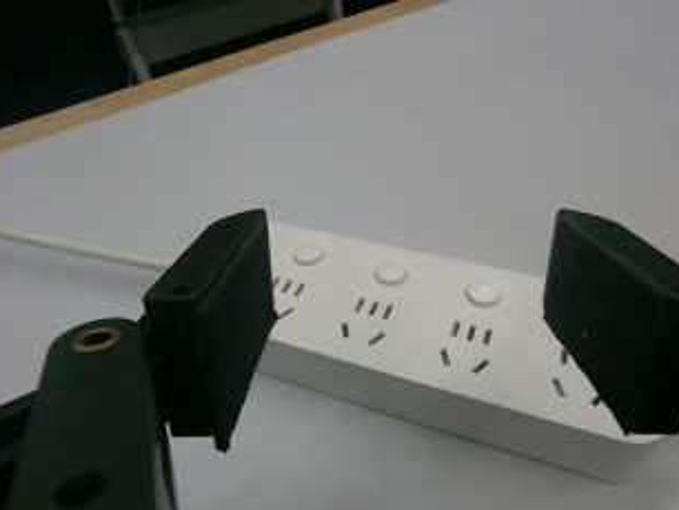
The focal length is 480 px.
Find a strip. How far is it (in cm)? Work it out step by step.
Location: (429, 333)
Endpoints: (436, 426), (485, 267)
Span in pixels = sqrt((485 - 436)**2 + (426 - 267)**2) = 166 px
Physical span ~ 7.3 cm
Depth = focal length * physical span / span in pixels = 480 * 7.3 / 166 = 21.1 cm
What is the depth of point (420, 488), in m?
0.18
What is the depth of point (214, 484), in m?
0.18
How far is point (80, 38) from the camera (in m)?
1.51
